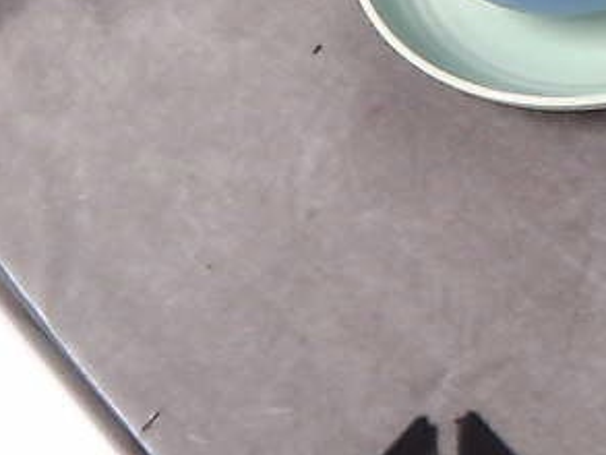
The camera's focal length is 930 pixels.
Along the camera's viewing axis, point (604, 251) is 0.293 meters out.
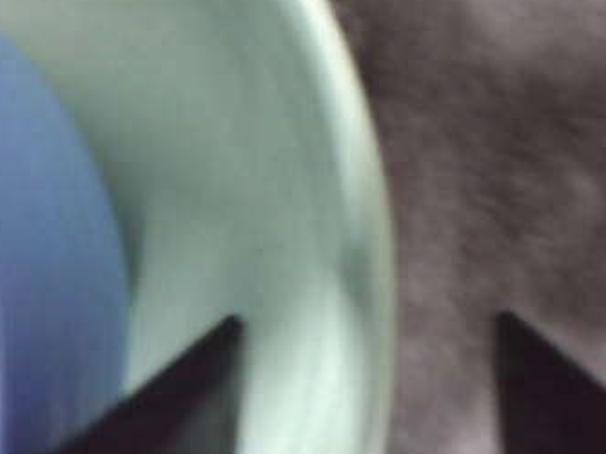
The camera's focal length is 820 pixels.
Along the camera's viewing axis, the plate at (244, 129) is 0.152 meters out.
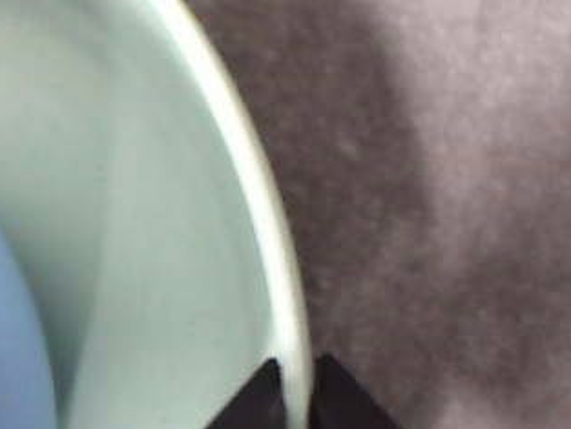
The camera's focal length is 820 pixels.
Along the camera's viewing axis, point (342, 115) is 0.134 meters out.
